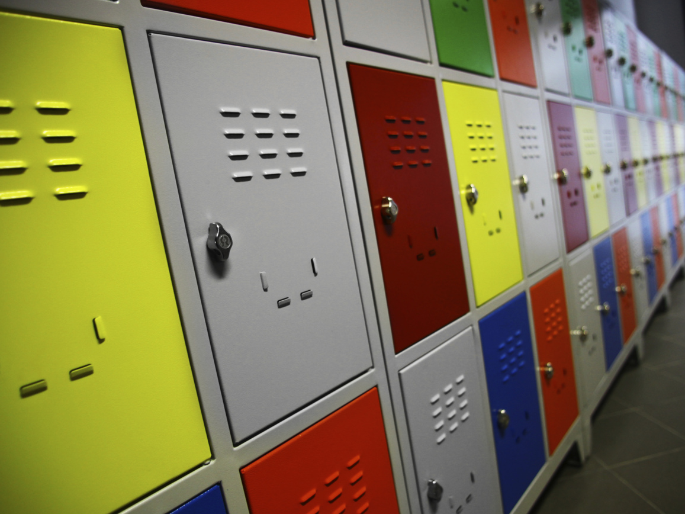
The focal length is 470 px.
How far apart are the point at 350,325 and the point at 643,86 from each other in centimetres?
408

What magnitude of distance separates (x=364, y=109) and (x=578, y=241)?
162cm

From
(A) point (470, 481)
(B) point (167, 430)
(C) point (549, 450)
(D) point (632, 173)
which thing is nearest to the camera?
(B) point (167, 430)

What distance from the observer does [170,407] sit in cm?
74

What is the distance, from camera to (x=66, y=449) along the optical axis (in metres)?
0.63

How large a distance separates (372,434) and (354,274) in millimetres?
374

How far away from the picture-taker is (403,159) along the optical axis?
1.25 m

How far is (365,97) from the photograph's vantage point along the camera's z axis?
1149mm

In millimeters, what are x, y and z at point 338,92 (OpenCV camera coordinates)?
(-9, -375, 1086)

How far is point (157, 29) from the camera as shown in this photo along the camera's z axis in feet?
2.55

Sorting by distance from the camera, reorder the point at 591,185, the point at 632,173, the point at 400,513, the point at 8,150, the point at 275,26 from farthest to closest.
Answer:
the point at 632,173, the point at 591,185, the point at 400,513, the point at 275,26, the point at 8,150

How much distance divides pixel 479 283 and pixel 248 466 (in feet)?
3.10

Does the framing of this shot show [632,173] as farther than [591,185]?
Yes

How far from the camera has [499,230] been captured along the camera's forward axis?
5.37 ft

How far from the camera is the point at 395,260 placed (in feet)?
3.91

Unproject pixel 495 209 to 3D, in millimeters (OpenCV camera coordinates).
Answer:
(531, -164, 1627)

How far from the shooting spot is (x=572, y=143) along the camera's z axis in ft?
7.65

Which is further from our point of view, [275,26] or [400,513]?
[400,513]

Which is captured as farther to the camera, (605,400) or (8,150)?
(605,400)

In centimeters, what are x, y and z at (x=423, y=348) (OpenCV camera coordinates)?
(22, 25, 126)

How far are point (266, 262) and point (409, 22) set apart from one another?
87cm

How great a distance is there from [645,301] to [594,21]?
195cm

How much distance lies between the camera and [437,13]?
4.76 feet
